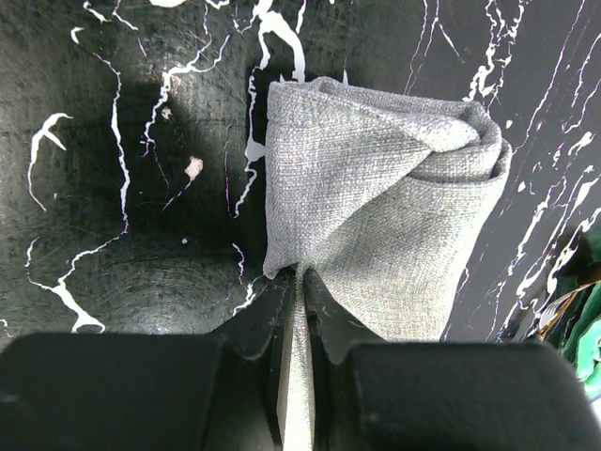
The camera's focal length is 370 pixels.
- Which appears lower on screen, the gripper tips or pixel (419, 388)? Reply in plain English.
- In the photo, pixel (419, 388) appears lower than the gripper tips.
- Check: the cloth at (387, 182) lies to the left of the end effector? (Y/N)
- N.
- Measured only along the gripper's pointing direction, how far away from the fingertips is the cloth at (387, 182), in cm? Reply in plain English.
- Still 0.5 centimeters.
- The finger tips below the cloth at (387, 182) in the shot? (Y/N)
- Y.
